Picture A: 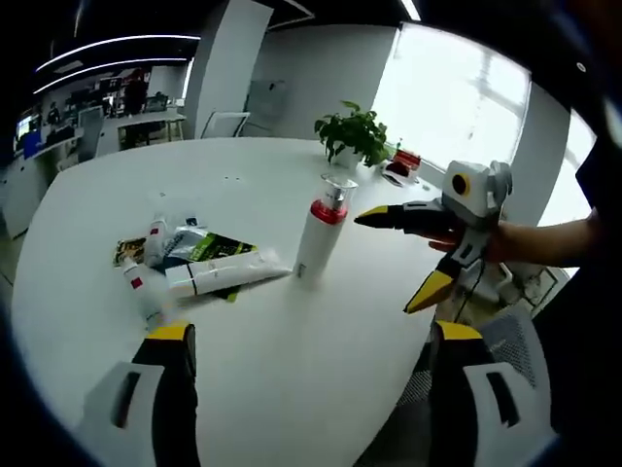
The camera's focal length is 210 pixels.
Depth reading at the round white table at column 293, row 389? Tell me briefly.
I'd estimate 17.3 cm.
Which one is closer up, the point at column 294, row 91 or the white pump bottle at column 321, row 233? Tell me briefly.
The white pump bottle at column 321, row 233, it seems.
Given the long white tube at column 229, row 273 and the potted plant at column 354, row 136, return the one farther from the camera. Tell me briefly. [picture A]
the potted plant
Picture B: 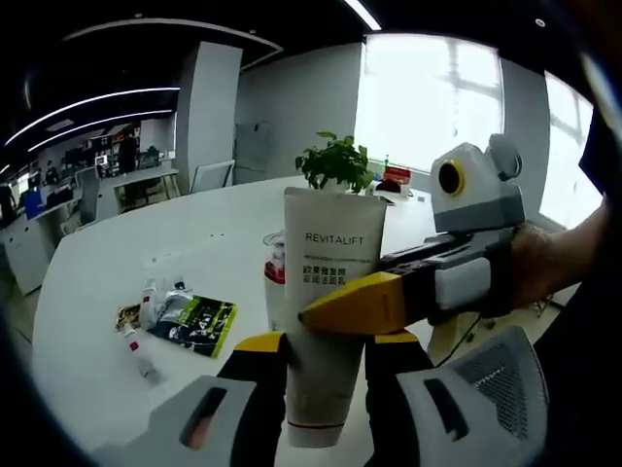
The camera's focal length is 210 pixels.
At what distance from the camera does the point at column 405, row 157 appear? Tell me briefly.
Roughly 209.6 cm.
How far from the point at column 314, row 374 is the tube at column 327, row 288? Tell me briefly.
5.7 cm
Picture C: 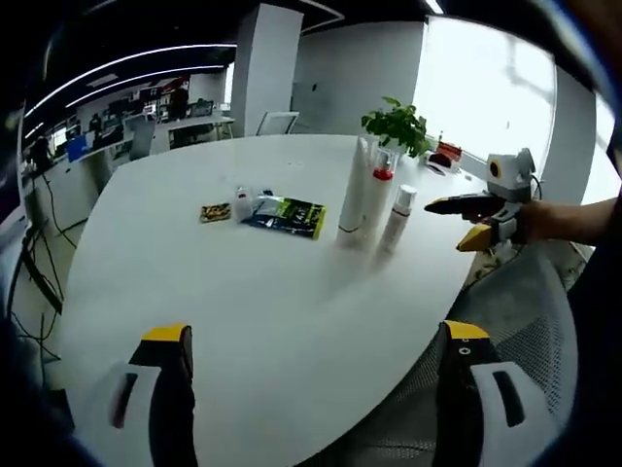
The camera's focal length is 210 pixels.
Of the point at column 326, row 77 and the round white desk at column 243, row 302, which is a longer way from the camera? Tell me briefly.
The point at column 326, row 77 is more distant.
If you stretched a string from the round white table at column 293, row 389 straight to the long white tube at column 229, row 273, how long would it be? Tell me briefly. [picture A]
roughly 16.7 cm
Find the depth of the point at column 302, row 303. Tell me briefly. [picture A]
About 28.0 cm from the camera.
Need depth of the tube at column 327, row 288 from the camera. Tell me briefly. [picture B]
Maybe 9.8 cm.
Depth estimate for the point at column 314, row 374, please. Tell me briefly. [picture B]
The point at column 314, row 374 sits about 10.1 cm away.
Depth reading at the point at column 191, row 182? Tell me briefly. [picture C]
Approximately 50.3 cm.
